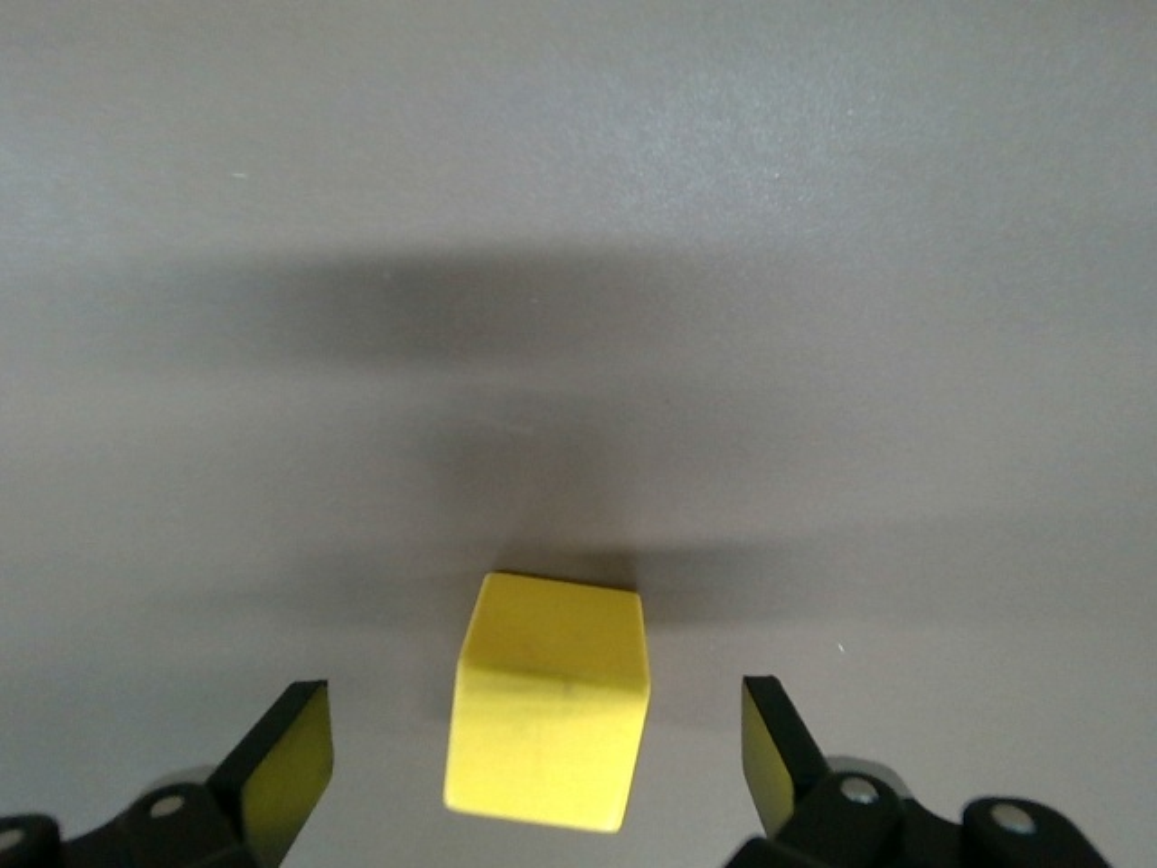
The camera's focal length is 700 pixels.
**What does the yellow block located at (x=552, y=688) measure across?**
about 4.9 centimetres

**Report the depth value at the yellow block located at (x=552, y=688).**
about 17.8 centimetres

